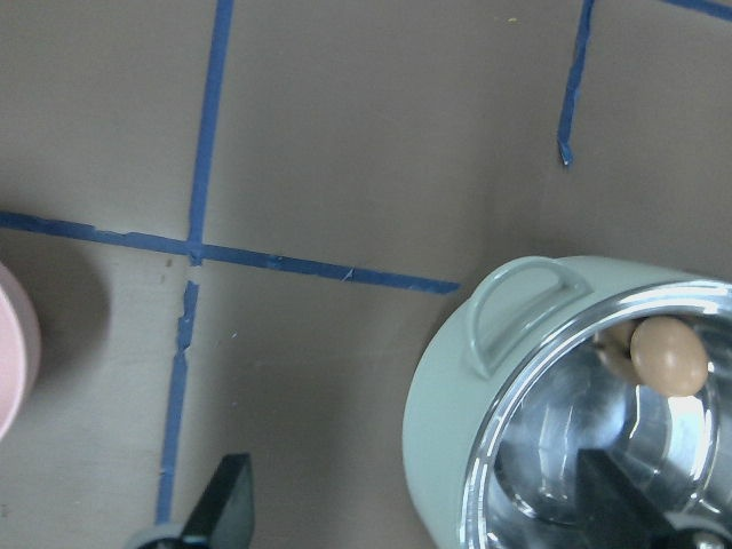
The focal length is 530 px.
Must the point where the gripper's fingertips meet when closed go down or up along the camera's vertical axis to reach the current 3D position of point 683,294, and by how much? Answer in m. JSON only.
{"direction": "up", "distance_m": 0.048}

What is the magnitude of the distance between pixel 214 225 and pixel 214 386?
10.9 cm

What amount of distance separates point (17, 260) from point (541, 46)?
378 millimetres

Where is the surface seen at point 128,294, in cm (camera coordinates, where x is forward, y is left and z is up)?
(34.8, 15.7, -1.2)

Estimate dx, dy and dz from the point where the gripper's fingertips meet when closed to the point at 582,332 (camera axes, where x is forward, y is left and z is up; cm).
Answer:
(10.0, -9.2, 3.0)

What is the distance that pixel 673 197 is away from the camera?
1.316ft

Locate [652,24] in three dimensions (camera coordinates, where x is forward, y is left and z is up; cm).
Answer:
(38.5, -20.6, 18.4)

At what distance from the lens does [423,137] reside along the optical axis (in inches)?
14.45

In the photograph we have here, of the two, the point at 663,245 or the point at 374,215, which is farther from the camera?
the point at 663,245

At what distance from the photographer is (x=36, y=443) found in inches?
13.69

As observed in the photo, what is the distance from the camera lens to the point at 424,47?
36.1cm

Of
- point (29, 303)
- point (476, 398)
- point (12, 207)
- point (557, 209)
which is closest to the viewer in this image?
point (476, 398)

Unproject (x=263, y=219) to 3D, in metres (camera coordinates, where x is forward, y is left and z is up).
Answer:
(0.356, 0.071, 0.039)

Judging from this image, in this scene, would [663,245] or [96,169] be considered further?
[663,245]

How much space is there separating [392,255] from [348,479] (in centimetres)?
16.5

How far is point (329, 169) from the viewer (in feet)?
1.180

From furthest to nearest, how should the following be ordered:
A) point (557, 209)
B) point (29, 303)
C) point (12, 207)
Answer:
point (557, 209), point (12, 207), point (29, 303)

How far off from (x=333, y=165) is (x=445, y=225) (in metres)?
0.089

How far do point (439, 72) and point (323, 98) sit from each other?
83mm

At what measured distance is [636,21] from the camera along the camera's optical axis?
38.2 cm

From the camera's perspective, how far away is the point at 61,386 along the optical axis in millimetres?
346

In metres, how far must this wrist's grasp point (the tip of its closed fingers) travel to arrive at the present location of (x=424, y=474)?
0.157

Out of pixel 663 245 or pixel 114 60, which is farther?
pixel 663 245

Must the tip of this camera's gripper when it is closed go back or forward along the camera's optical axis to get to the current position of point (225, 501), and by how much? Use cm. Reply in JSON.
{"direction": "back", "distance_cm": 3.9}

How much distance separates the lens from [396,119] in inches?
14.29

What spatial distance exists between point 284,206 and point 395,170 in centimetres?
8.0

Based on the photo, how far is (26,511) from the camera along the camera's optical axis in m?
0.352
